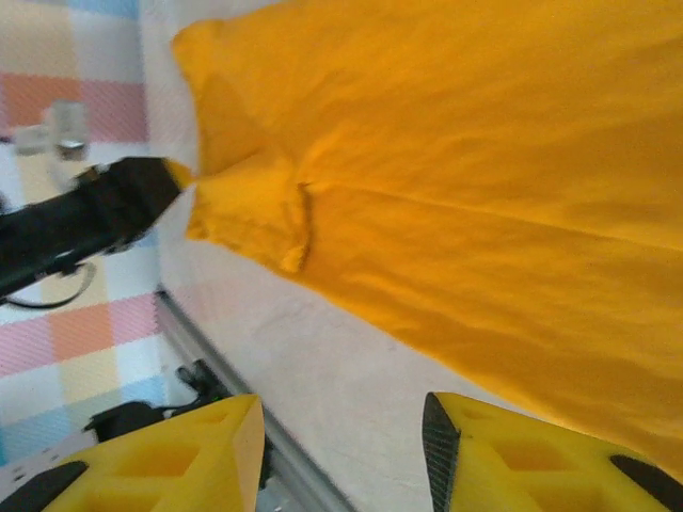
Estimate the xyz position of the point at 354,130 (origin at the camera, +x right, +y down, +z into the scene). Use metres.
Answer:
(0.011, -0.076, 0.250)

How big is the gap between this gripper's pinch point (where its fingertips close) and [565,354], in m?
0.13

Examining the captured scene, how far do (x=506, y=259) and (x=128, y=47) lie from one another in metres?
0.65

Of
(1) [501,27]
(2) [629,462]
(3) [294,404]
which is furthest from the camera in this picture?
(3) [294,404]

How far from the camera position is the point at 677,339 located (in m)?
0.15

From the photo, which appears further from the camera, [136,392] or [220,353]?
[136,392]

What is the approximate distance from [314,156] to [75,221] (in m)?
0.21

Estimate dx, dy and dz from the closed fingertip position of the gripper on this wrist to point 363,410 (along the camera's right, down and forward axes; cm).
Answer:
(1.8, 7.7, 21.3)

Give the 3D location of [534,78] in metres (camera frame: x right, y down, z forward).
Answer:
(0.081, -0.073, 0.170)

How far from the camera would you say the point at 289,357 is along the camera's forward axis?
382mm

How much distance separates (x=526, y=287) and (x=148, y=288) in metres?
0.69

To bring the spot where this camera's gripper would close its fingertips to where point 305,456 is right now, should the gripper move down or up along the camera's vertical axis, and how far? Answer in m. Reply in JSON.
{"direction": "down", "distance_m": 0.153}

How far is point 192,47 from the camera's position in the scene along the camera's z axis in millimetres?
387

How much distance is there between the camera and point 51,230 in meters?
0.33

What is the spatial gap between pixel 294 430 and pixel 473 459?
1.220 feet

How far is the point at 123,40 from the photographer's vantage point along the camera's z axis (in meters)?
0.60

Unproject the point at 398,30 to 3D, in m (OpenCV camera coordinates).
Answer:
(0.032, -0.118, 0.217)

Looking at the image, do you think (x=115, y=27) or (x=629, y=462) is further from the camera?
(x=115, y=27)

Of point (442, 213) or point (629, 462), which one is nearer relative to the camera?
point (629, 462)

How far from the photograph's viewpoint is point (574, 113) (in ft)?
0.53

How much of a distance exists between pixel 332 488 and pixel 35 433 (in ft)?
1.96

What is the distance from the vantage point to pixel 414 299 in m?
0.24

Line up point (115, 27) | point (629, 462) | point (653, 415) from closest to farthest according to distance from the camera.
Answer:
1. point (629, 462)
2. point (653, 415)
3. point (115, 27)

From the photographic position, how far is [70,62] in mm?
575

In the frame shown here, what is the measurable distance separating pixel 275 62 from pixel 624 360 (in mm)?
279

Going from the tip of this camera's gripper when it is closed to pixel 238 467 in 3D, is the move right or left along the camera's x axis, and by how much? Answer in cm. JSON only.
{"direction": "left", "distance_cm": 1.9}

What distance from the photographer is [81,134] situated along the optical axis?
35.9 centimetres
